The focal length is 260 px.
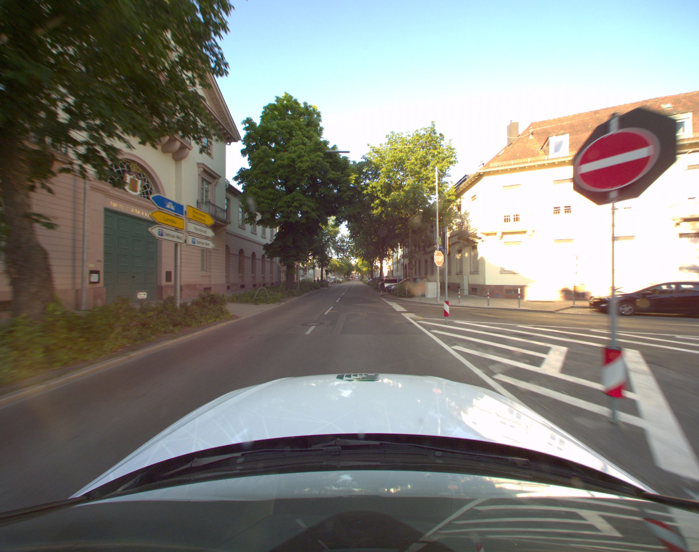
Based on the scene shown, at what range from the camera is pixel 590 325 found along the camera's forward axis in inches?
333

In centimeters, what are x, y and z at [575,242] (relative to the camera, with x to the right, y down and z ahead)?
(1148, -165, 1359)

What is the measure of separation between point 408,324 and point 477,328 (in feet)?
6.75

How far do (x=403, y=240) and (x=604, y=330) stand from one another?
714 inches

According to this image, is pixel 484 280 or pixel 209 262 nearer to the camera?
pixel 484 280

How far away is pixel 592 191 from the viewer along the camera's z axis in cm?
288

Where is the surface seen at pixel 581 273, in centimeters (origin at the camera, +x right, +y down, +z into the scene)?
(1339, -5, 1543)

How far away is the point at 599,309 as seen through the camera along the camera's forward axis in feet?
40.3

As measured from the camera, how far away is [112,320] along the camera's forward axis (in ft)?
17.6

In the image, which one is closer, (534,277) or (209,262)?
(534,277)

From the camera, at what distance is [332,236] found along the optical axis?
1582 inches

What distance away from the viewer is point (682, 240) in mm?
13931

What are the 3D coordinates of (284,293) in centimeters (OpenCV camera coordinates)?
(-566, 149, 2101)

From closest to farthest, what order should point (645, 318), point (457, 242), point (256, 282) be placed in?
point (645, 318), point (457, 242), point (256, 282)

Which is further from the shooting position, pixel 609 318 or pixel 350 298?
pixel 350 298

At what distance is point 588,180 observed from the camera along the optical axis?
2.90 metres

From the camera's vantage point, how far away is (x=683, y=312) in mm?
10546

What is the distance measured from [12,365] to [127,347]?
1.85 meters

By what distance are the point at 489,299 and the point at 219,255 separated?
20052 mm

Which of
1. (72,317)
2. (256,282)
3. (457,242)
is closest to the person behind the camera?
(72,317)

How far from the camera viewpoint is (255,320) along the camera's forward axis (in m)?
10.1

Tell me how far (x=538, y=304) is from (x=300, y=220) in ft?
50.5

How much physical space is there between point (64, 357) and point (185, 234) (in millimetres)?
5188
